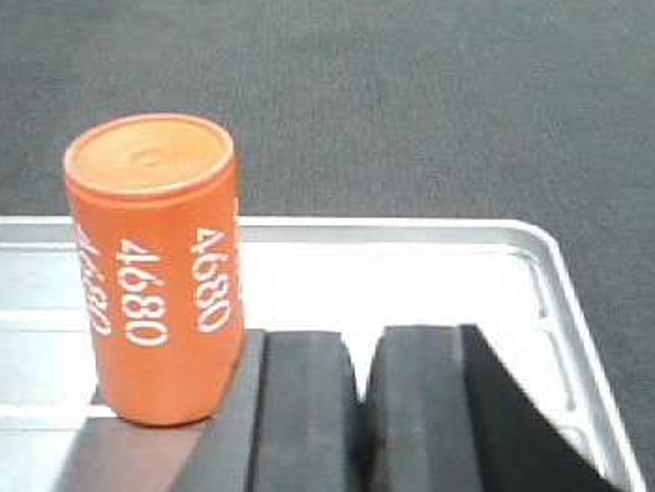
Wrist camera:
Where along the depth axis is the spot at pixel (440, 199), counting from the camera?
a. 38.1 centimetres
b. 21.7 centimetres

a

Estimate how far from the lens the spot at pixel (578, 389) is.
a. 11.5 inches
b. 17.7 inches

a

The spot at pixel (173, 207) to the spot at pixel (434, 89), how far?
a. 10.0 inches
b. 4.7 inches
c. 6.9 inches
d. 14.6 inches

a

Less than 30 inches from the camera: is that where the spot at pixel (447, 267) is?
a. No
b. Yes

b

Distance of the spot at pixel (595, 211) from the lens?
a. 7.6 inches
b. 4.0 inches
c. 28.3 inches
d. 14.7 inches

d

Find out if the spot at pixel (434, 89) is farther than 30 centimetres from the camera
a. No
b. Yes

b

